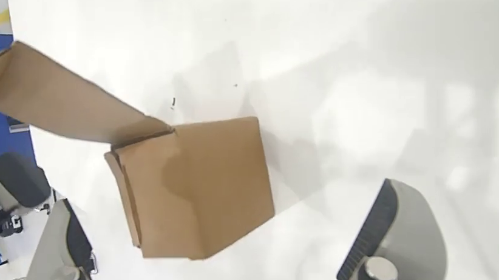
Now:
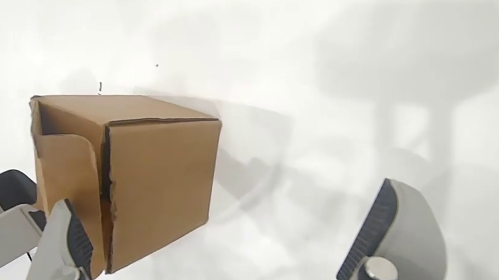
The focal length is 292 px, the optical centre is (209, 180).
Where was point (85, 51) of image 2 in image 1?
[158, 68]
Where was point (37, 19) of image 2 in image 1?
[107, 35]
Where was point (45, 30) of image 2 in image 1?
[114, 45]
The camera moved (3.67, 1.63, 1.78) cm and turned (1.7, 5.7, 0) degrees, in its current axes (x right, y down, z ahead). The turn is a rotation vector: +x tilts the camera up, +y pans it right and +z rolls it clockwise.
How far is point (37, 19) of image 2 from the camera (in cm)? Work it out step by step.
In image 1: (107, 35)
Lens distortion: too large to triangulate
Estimated depth: about 30.4 cm
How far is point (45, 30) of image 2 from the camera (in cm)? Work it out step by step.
In image 1: (114, 45)
Lens distortion: too large to triangulate
Estimated depth: about 29.9 cm
